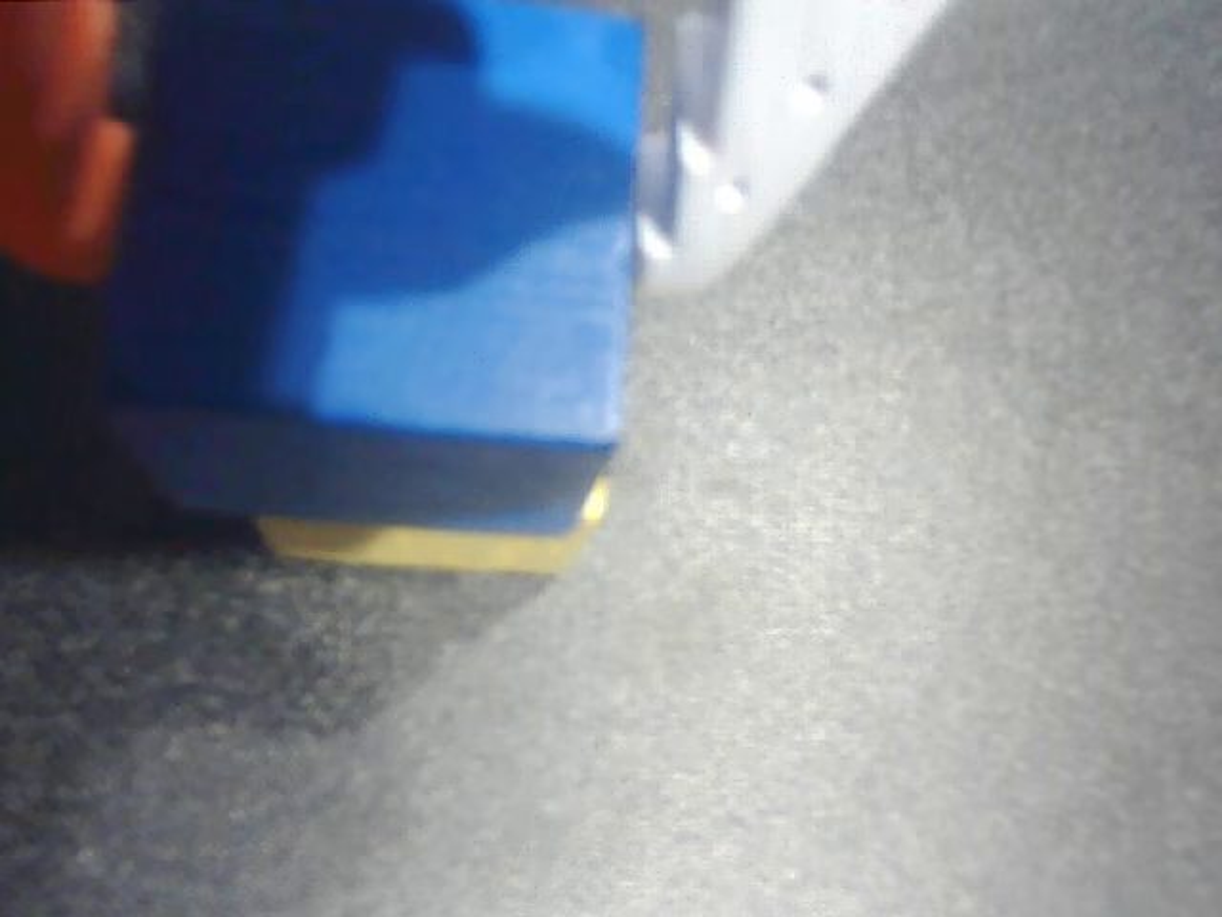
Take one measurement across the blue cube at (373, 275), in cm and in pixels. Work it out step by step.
True span: about 3.1 cm
Edges: (119, 253), (630, 298)
Apparent span = sqrt((630 - 119)^2 + (298 - 253)^2) = 513 px
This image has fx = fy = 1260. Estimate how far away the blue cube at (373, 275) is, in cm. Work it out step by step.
Depth = focal length * true span / apparent span = 1260 * 3.1 / 513 = 7.6 cm
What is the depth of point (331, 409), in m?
0.073
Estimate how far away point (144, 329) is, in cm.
7.2
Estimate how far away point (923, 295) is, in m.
0.145
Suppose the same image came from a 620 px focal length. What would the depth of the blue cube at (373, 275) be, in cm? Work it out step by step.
Depth = focal length * true span / apparent span = 620 * 3.1 / 513 = 3.7 cm
